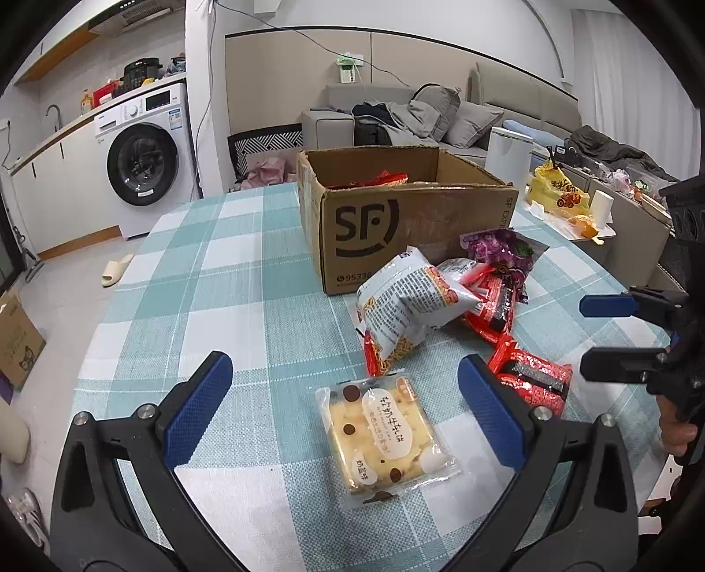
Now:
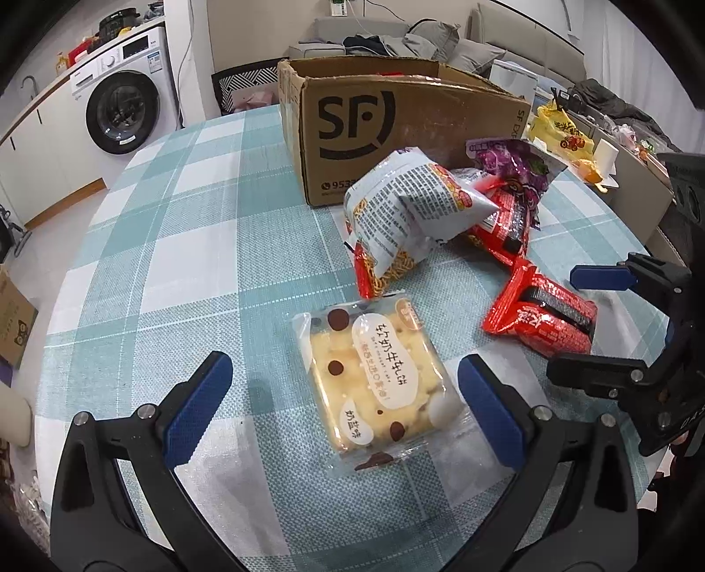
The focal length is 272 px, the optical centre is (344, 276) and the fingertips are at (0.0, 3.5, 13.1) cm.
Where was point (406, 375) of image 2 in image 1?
[403, 434]
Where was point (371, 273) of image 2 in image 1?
[378, 356]
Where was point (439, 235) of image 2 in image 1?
[433, 323]
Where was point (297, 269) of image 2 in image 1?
[317, 350]
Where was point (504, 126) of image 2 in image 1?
[494, 214]
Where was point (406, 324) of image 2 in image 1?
[404, 396]
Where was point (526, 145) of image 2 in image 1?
[512, 232]
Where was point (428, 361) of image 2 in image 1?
[420, 424]
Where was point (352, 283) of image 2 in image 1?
[362, 363]
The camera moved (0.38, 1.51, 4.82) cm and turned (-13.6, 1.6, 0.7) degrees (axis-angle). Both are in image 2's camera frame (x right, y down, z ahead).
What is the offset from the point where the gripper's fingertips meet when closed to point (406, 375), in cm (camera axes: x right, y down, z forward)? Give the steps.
In image 1: (403, 434)
Lens distortion: too large to triangulate
Estimated depth ≈ 13.1 cm
Right of the camera ≈ 3.2 cm
Down from the camera ≈ 5.1 cm
From the fingertips = (right, down, depth) − fingertips = (3.2, 5.1, 13.1) − (0.0, 3.5, 13.1) = (3.2, 1.6, 0.0) cm
If I closed now, would that point be between the fingertips? maybe
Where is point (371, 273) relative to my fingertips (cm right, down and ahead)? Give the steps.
In image 1: (378, 356)
Lens distortion: too large to triangulate
Estimated depth ≈ 18.1 cm
Right of the camera = (x − centre x) × depth ÷ focal length = (371 − 344) × 18.1 ÷ 272 = 1.8 cm
Down from the camera = (y − centre y) × depth ÷ focal length = (273 − 276) × 18.1 ÷ 272 = -0.2 cm
From the fingertips = (right, down, depth) − fingertips = (1.8, -0.2, 18.1) − (0.0, 3.5, 13.1) = (1.8, -3.7, 5.0) cm
If I closed now, would that point be between the fingertips? no
